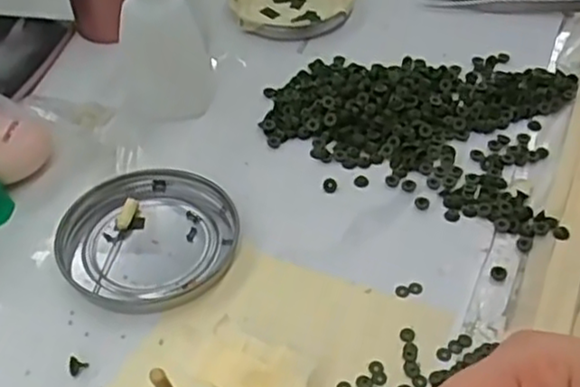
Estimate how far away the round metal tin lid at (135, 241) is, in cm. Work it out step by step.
Edge pixels: (53, 241), (238, 241)
Actual span ≈ 8.4 cm
Span in the image = 238 - 53 = 185 px
Focal length ≈ 700 px
Distance = focal length · actual span / span in the image = 700 · 8.4 / 185 = 31.8 cm
